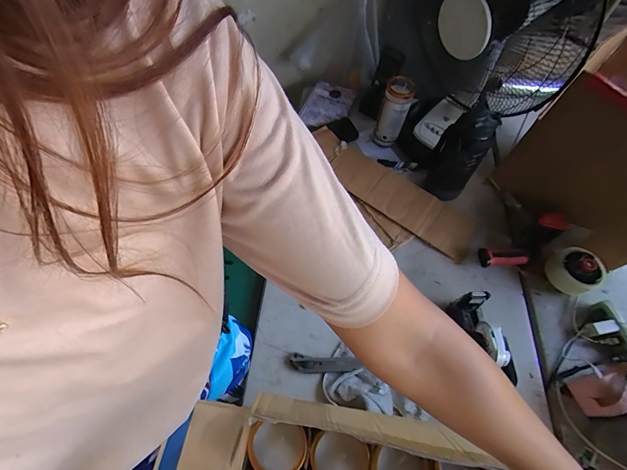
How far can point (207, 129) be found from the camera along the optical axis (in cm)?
16.1

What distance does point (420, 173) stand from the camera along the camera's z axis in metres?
0.872

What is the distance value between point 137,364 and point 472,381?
25.8 cm

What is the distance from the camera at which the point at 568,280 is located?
75.3 cm

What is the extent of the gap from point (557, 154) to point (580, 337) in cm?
43.5

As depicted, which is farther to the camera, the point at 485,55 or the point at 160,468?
the point at 485,55

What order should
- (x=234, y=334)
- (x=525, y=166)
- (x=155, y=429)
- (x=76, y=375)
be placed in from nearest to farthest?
(x=76, y=375)
(x=155, y=429)
(x=234, y=334)
(x=525, y=166)

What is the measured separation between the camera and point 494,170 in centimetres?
92.9

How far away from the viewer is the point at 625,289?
827mm

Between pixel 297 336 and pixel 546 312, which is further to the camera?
pixel 546 312

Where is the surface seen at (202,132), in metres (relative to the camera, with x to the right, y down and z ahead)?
(-0.055, -0.051, 0.162)

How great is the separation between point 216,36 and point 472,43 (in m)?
0.611

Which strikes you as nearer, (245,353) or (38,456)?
(38,456)

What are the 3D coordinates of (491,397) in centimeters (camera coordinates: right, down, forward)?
(13.4, 12.2, 24.4)

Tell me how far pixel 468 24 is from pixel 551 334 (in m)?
0.676

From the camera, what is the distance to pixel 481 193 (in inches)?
36.67

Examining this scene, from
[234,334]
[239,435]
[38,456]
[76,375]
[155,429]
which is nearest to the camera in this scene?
[76,375]

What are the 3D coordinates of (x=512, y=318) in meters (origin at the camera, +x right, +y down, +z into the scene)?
(0.454, 0.190, 0.743)

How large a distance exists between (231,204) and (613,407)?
31.00 inches

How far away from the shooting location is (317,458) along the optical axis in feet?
1.504

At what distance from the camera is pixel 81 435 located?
26.4cm

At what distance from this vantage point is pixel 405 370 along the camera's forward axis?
0.247 meters

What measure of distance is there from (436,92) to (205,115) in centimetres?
93.6
